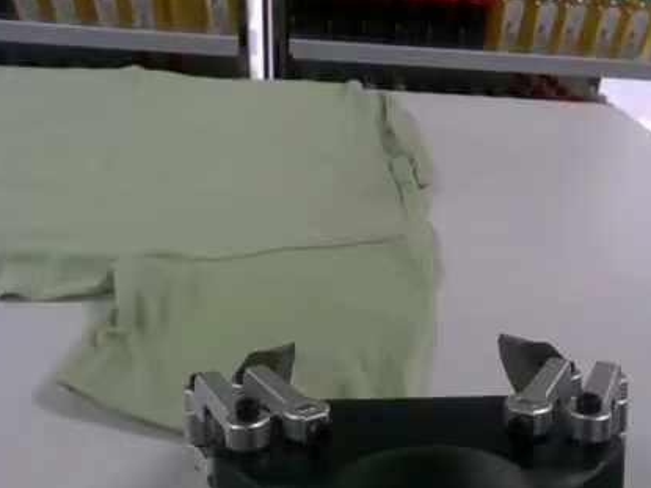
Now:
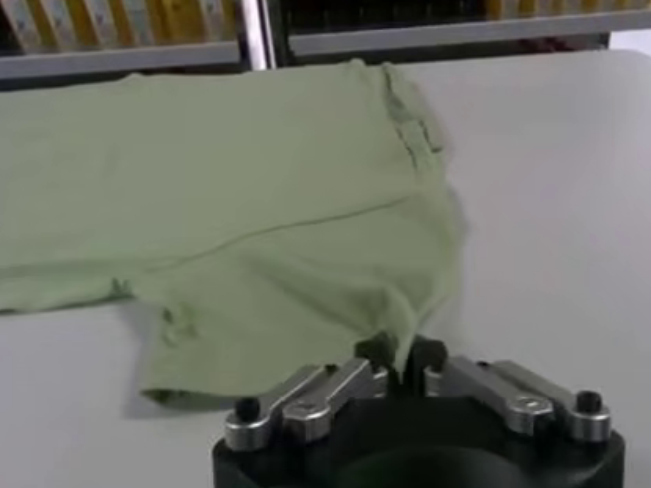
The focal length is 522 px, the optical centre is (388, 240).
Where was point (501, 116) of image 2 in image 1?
[486, 159]
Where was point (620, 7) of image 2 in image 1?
[613, 55]
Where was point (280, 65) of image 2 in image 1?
[277, 66]
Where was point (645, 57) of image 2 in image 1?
[629, 115]
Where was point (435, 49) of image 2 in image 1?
[432, 70]
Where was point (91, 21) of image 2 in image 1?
out of view
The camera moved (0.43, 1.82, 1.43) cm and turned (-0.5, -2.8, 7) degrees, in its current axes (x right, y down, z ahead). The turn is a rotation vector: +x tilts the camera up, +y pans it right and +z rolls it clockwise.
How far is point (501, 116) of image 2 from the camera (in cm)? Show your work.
In image 1: (486, 159)
Lens distortion: small
Corrected for the turn = (486, 159) rotated by (0.5, 2.8, -7) degrees = (502, 140)
Disparity in y = 140 - 116 = 24 px
Pixels from centre = 140 - 240 = -100 px
Depth = (focal length × move down - pixels from centre × move ahead) / disparity = (522 × 1.82 - (-100) × 1.43) / 24 = (950.04 - (-143)) / 24 = 1093.04 / 24 = 45.5 cm
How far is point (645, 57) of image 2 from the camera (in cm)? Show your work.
In image 1: (629, 115)
Lens distortion: small
Corrected for the turn = (629, 115) rotated by (0.5, 2.8, -7) degrees = (643, 76)
Disparity in y = 76 - 57 = 19 px
Pixels from centre = 76 - 240 = -164 px
Depth = (focal length × move down - pixels from centre × move ahead) / disparity = (522 × 1.82 - (-164) × 1.43) / 19 = (950.04 - (-234.52)) / 19 = 1184.56 / 19 = 62.3 cm
